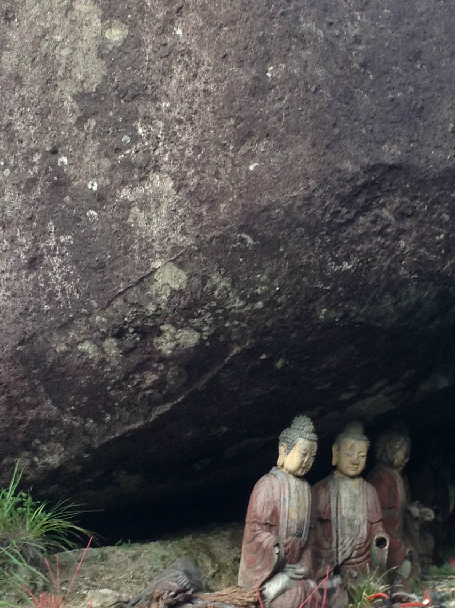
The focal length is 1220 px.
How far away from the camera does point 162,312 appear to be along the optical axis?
16.2 feet

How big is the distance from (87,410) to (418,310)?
1.48 m

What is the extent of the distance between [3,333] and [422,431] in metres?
2.39

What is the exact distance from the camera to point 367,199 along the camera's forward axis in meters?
4.97

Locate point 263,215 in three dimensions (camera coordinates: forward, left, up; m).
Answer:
(4.87, -0.14, 0.35)

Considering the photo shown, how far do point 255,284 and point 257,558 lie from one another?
1.22 m

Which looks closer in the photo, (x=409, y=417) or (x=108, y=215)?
(x=108, y=215)

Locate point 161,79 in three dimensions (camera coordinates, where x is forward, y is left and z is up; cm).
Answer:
(497, 27, 90)

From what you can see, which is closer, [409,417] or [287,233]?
[287,233]

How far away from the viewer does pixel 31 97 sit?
5111 mm

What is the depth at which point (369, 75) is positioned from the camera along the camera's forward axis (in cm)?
502

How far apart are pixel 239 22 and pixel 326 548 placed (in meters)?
2.35

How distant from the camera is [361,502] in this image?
218 inches

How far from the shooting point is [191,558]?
5.63 meters

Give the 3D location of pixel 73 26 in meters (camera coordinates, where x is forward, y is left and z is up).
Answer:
(5.09, 0.63, 1.14)

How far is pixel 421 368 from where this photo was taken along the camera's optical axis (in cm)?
559

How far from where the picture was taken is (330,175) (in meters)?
4.89

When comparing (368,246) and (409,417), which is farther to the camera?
(409,417)

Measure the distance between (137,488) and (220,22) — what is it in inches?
84.1

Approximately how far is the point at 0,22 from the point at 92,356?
4.77 feet

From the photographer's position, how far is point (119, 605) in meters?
5.09
